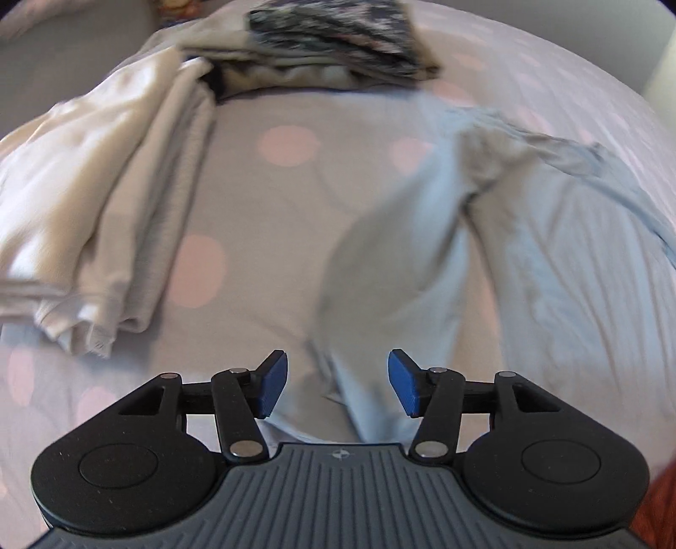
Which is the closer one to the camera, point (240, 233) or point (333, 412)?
point (333, 412)

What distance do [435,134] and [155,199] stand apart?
0.316 m

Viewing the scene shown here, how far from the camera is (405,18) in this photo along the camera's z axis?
0.361m

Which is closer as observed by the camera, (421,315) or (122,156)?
(122,156)

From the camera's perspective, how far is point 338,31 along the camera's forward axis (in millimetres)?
284

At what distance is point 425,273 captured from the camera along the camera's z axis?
0.264m

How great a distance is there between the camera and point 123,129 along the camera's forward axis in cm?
17.4

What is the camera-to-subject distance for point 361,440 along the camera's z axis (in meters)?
0.207

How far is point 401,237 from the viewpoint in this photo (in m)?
0.278

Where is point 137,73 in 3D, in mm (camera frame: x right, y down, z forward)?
(-197, -198, 204)

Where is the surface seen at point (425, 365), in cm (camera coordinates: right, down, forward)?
(6.5, 6.8, 23.1)

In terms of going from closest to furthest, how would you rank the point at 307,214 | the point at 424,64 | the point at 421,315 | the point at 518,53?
the point at 421,315 → the point at 307,214 → the point at 424,64 → the point at 518,53

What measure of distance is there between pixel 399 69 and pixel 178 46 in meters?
0.295

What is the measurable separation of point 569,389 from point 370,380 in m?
0.195

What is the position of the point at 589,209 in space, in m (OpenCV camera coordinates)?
(0.337, -0.094, 0.318)

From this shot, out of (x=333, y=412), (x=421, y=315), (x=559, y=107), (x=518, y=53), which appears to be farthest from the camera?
(x=518, y=53)

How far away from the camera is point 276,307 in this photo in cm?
24.5

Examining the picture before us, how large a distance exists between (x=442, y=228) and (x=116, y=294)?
0.275 m

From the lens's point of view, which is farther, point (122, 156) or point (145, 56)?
point (145, 56)

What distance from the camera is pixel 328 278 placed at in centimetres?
25.8

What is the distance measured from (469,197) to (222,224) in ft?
0.812

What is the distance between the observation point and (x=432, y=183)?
1.011 ft

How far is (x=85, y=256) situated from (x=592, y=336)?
0.442 m
